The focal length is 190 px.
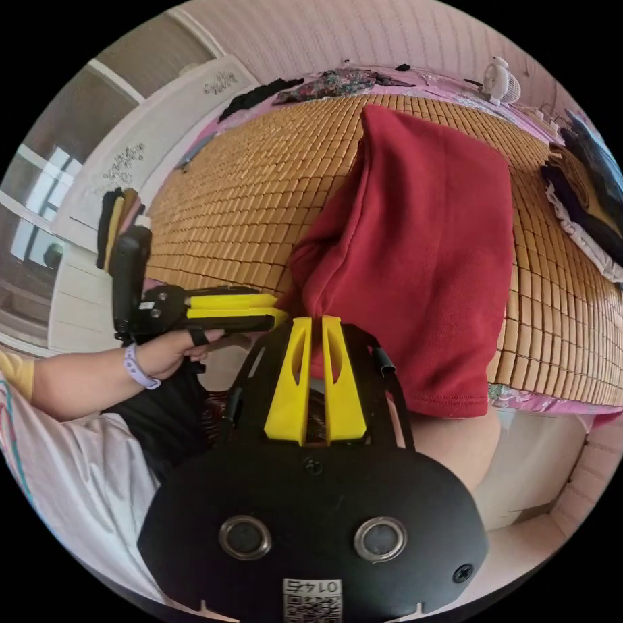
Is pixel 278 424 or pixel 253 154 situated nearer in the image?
pixel 278 424

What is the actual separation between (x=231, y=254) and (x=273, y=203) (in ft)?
0.411

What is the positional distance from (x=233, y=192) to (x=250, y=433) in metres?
0.503

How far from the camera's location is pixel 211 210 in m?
0.411

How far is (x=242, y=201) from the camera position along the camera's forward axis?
367mm

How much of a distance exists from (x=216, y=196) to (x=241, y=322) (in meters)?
0.442

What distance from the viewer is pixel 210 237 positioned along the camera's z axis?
37.4 centimetres

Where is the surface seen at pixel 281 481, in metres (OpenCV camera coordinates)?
(-0.009, 0.046, 0.039)

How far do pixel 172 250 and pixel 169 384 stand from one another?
0.371 metres

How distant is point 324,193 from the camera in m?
0.292

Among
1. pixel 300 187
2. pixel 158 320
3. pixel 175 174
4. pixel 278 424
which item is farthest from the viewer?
pixel 175 174

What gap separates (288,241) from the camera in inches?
11.38

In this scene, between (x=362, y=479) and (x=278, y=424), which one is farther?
(x=278, y=424)

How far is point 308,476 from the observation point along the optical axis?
0.040 meters

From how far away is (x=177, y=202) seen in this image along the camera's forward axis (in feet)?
1.776

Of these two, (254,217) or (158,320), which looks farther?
(254,217)

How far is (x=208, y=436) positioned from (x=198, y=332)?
24.5 centimetres

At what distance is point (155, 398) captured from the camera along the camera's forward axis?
23.9 centimetres

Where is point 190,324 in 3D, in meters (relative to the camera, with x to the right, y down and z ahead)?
(-0.118, 0.012, 0.164)

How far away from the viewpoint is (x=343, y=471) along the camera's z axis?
41 mm

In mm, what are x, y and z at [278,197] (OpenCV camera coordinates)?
(-65, -221, 328)

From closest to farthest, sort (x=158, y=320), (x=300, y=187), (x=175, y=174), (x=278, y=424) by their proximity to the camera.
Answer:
(x=278, y=424) → (x=158, y=320) → (x=300, y=187) → (x=175, y=174)

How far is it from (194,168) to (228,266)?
0.724 metres
